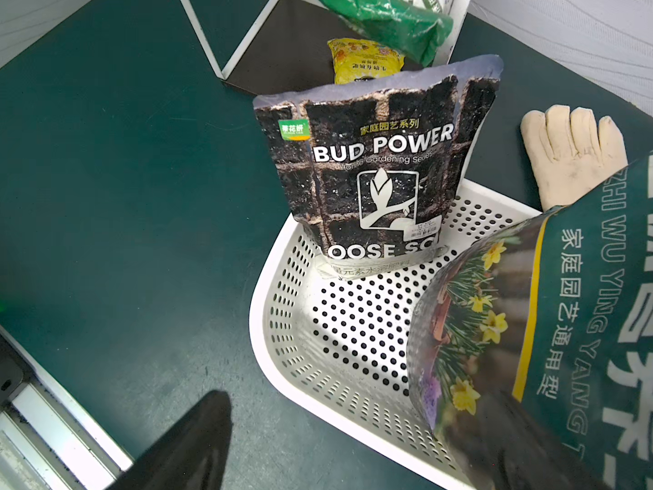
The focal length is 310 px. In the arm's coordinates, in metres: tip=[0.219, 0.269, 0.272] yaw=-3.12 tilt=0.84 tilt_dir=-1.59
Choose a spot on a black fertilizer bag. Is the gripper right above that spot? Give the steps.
Black fertilizer bag: at (370, 144)
Going straight down, the gripper lands at: (341, 379)
Error right in the image ≈ 0.016 m
Error up in the image ≈ 0.154 m
Image right, in the arm's axes = (cos(yaw), sin(yaw)) = (cos(-3.12), sin(-3.12)) = (-1.000, -0.022)
Image up, in the arm's axes = (-sin(yaw), cos(yaw)) = (0.022, -1.000)
Move = error right · image right + error up · image up = 0.016 · (-1.000, -0.022) + 0.154 · (0.022, -1.000) = (-0.013, -0.154) m
Target = tip + move = (0.219, 0.269) + (-0.013, -0.154) = (0.206, 0.115) m
Distance to move = √((-0.013)² + (-0.154)²) = 0.155 m
Lined up (within 0.02 m)? 0.155 ≥ 0.02, so no
